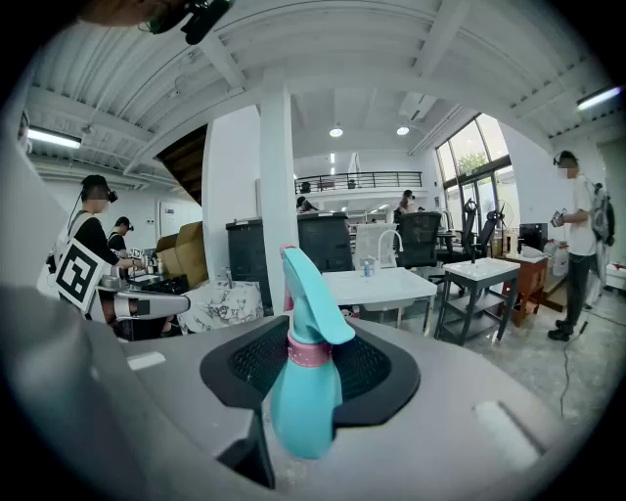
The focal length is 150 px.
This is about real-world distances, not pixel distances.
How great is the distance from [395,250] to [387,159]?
631.8cm

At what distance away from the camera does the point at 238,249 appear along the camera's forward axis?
1417 mm

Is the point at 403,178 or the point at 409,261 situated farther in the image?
the point at 403,178

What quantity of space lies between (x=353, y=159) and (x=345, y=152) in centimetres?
57.2

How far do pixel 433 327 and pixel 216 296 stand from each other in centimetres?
219.7

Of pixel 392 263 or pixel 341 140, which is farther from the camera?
pixel 341 140

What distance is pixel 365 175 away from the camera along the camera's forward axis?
20.036ft

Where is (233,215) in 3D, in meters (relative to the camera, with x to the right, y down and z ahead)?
(-1.057, -0.396, 1.781)

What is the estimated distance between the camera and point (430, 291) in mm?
708

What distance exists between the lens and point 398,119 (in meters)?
4.073

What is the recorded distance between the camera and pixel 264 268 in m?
1.401

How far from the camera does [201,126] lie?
133.6 cm

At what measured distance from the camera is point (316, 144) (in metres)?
5.590

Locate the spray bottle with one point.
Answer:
(306, 390)

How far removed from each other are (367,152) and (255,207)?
6.096 metres

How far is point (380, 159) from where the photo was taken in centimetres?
584.5

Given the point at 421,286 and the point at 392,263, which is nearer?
the point at 421,286

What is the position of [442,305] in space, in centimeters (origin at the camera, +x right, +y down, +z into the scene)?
(127.3, 59.3, 112.3)
